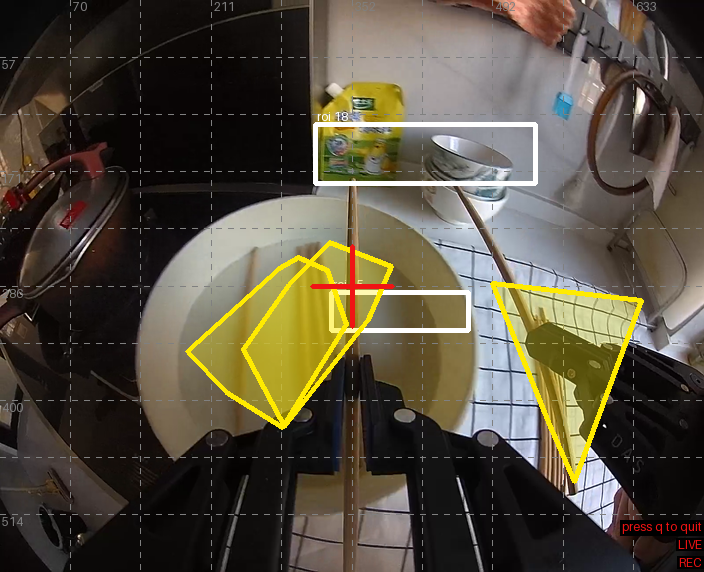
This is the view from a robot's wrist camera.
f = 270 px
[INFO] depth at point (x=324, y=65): 28.6 cm
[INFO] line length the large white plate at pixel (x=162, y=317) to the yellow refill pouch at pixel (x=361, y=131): 37.4 cm
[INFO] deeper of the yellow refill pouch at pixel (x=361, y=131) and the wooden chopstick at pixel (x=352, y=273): The yellow refill pouch
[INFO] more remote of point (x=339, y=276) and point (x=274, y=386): Point (x=339, y=276)
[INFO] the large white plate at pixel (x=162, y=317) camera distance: 21.1 cm
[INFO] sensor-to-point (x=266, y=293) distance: 27.1 cm
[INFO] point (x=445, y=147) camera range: 33.0 cm
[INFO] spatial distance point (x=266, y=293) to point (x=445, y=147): 31.4 cm
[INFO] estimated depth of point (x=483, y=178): 28.3 cm
